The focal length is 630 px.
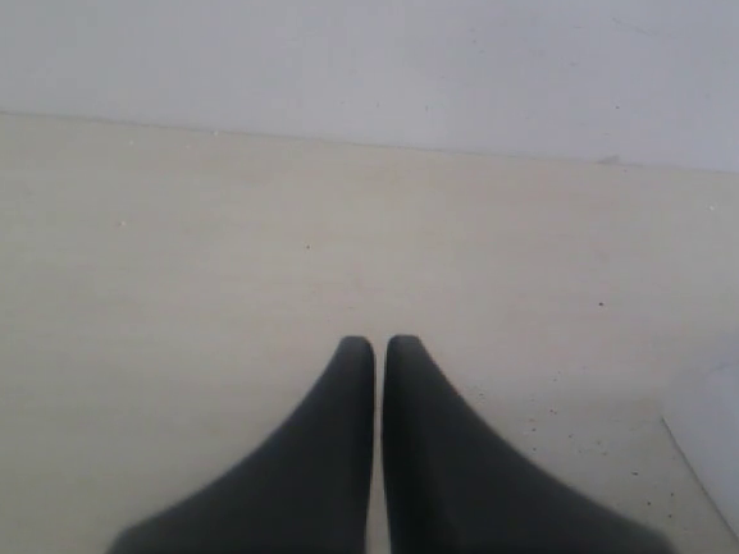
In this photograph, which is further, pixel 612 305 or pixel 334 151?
pixel 334 151

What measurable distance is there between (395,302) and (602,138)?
40.9 centimetres

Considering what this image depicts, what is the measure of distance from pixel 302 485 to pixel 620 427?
376mm

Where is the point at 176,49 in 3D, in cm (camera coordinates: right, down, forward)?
(-20.3, -24.0, 66.2)

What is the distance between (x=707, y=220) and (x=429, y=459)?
68.1 cm

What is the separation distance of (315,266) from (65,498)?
0.246m

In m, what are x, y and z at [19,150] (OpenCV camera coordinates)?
(-0.348, -0.127, 0.636)

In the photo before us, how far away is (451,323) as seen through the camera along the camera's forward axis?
0.469 metres

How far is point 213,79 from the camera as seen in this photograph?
682mm

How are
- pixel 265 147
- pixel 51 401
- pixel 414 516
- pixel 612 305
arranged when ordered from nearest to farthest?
pixel 414 516, pixel 51 401, pixel 612 305, pixel 265 147

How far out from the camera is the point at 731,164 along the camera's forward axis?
76.5cm

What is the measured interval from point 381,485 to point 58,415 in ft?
1.028

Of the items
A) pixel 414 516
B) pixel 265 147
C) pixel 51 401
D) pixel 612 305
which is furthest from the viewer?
pixel 265 147

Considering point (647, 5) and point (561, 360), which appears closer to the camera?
point (561, 360)

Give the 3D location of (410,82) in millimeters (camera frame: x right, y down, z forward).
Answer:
(46, -217, 693)

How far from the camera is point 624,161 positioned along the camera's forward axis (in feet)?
2.498

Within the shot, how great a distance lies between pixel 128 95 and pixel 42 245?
0.257m

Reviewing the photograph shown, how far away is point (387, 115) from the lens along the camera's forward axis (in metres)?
0.716

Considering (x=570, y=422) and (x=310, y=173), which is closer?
(x=570, y=422)

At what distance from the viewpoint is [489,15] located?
25.71 inches

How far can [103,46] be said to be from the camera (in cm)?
65.8

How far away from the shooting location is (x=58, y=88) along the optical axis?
0.686 metres

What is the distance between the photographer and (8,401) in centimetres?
37.1
